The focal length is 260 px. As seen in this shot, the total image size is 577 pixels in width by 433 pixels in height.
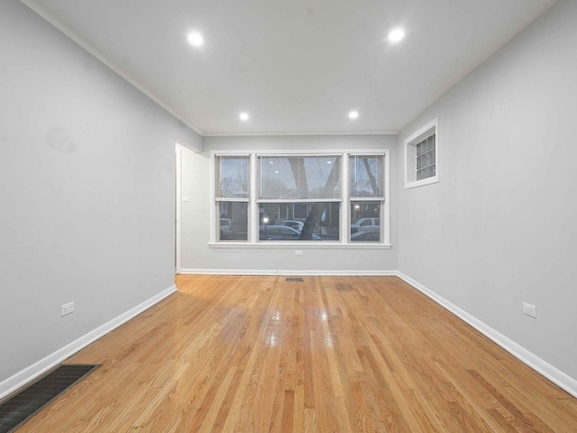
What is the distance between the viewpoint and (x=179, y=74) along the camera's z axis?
9.51ft

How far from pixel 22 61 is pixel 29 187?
91 centimetres

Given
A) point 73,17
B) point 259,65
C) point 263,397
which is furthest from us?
point 259,65

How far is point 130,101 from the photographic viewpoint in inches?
120

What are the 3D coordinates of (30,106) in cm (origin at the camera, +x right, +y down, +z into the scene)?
(-193, -82, 194)

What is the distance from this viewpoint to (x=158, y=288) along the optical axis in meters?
3.65

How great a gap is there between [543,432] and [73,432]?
2.63 metres

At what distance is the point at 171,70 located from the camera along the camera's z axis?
2818 millimetres

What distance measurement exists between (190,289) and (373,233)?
11.7 ft

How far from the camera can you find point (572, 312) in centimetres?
181

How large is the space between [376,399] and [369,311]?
1.58m

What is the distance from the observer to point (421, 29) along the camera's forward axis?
219 centimetres

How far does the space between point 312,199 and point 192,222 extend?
97.7 inches

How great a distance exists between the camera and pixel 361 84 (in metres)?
3.12

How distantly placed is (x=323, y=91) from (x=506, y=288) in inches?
113

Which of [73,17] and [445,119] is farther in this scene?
[445,119]

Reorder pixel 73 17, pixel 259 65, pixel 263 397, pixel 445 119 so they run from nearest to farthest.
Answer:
pixel 263 397 < pixel 73 17 < pixel 259 65 < pixel 445 119

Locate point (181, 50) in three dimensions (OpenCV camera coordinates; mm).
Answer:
(-1026, -1587, 2469)

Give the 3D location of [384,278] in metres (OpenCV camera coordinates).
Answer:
(1.80, 1.15, 4.84)

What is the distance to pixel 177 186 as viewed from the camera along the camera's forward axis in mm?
5285

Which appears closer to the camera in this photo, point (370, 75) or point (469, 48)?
point (469, 48)

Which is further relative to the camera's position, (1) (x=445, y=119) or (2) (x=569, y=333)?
(1) (x=445, y=119)

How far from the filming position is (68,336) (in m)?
2.24
